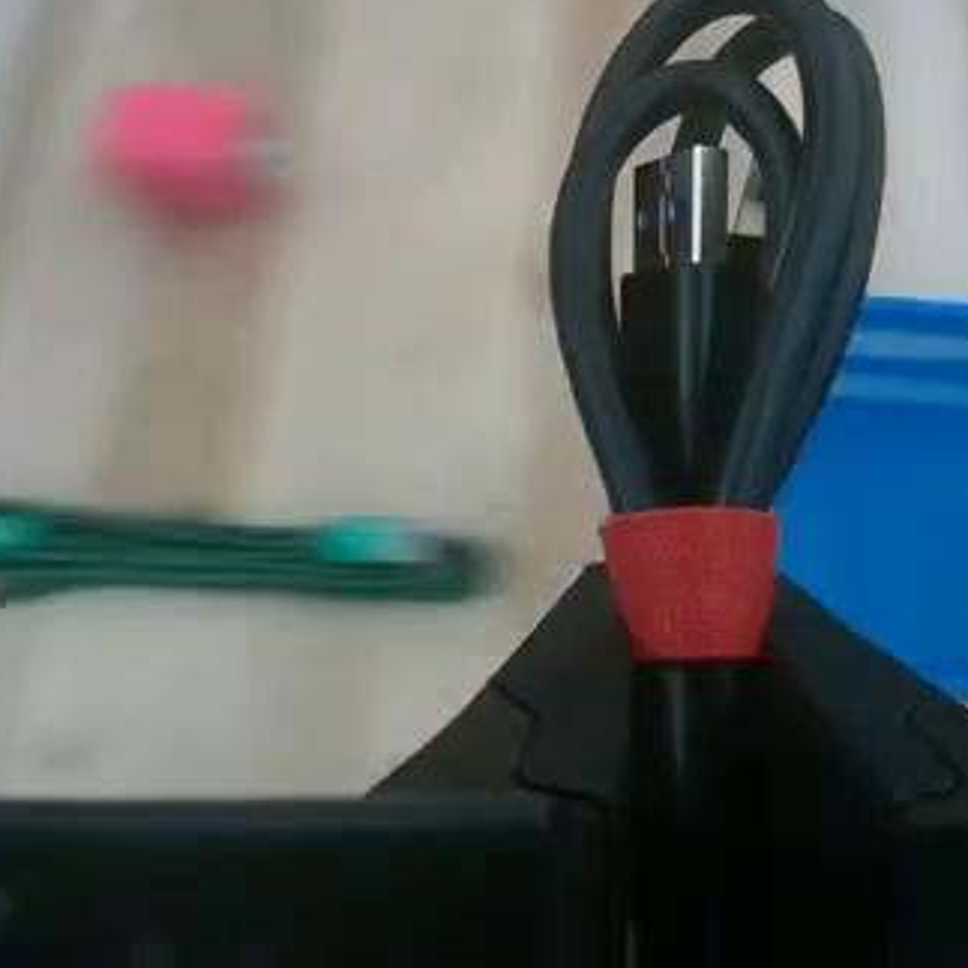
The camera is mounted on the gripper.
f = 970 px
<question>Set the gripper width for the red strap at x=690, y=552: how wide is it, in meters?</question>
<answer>0.014 m</answer>
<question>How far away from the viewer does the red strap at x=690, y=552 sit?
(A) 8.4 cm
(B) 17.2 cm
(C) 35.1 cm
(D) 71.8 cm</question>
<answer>A</answer>
